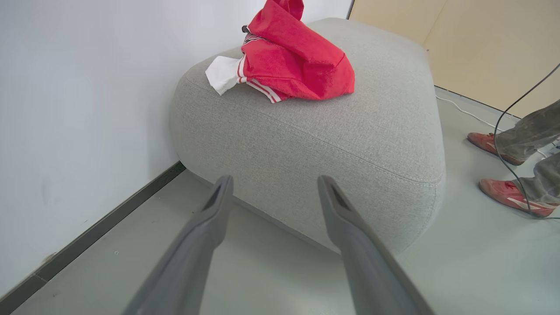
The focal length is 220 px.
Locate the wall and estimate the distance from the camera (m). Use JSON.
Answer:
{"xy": [66, 88], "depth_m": 0.300}

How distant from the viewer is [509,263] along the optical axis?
1.964 ft

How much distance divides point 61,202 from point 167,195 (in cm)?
22.2

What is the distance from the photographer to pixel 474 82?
1.524 meters

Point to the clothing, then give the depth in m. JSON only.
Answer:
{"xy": [297, 61], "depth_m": 0.334}

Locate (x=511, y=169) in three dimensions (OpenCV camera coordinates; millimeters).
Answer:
(1107, 87, 982)

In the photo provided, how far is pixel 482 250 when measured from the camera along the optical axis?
0.621 meters

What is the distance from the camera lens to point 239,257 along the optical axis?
485mm

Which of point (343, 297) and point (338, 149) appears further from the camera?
point (343, 297)

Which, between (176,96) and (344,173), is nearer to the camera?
(344,173)

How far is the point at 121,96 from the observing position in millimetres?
384

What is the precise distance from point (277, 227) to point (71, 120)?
1.535 ft

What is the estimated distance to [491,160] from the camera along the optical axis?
1.012 metres

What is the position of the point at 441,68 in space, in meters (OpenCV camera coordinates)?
(1.197, -0.627, 1.571)

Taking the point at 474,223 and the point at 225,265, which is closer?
the point at 225,265

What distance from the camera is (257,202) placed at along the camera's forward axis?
0.455 m

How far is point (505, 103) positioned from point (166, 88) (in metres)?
2.186

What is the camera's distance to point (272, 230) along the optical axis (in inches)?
21.47

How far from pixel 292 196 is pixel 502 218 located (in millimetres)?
866
